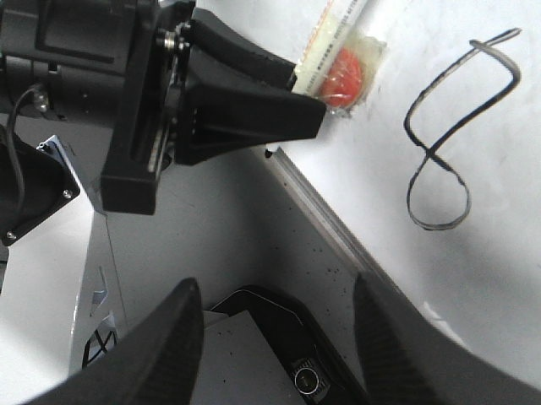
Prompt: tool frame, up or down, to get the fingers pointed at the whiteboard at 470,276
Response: Down.

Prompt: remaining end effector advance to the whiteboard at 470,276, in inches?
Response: 2.6 inches.

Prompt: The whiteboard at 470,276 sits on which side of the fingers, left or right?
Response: Right.

